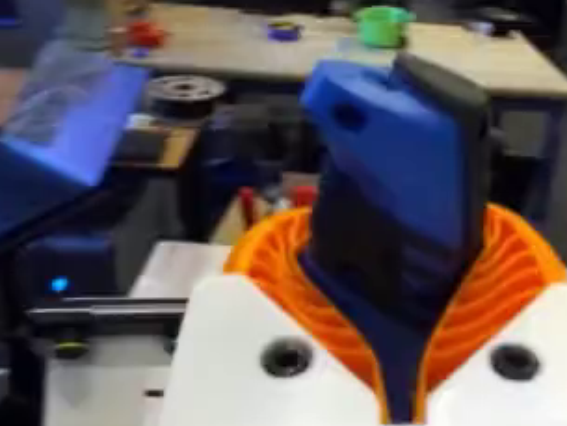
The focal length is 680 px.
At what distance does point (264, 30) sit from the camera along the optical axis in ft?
8.499

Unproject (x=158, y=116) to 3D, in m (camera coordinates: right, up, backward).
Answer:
(-0.313, 0.249, -1.787)

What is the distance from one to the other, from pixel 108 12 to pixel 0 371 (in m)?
2.000

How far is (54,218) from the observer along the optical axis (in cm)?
116.5

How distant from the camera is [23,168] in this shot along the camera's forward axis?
128.4cm

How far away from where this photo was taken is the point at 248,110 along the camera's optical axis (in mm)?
2988

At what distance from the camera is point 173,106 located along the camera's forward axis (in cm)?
177.4

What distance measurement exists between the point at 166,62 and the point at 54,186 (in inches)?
41.29

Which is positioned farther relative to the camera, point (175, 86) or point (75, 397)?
point (175, 86)

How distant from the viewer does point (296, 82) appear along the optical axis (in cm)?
213.2

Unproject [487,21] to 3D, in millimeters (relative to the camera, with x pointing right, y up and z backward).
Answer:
(846, 797, -2702)

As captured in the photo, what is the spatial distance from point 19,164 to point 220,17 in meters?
1.621

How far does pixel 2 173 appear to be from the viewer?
4.137ft

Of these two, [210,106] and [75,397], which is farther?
[210,106]

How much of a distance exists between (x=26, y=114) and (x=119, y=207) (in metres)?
0.357

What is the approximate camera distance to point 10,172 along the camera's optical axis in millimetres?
1269

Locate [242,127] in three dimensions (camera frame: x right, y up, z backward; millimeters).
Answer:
(-164, 356, -2845)

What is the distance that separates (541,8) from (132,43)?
12.862ft

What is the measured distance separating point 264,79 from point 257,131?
745 mm

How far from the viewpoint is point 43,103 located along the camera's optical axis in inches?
53.23
